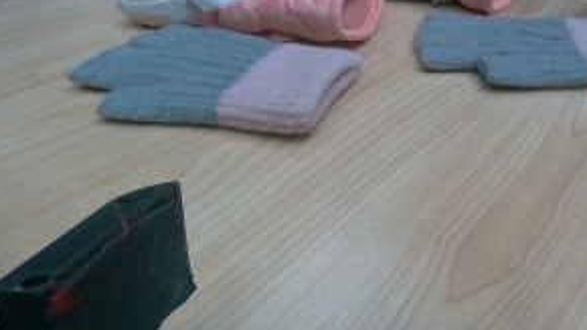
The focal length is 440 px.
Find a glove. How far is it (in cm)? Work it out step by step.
Pixel: (191, 75)
Edges: (78, 66), (344, 88)
Size in pixels = √((344 − 78)² + (88 − 66)²) = 267 px
Real size ≈ 15.7 cm
Depth = focal length × real size ÷ size in pixels = 440 × 15.7 ÷ 267 = 25.9 cm
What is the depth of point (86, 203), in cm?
18.1
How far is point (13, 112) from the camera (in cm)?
23.5
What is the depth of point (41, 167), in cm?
19.9
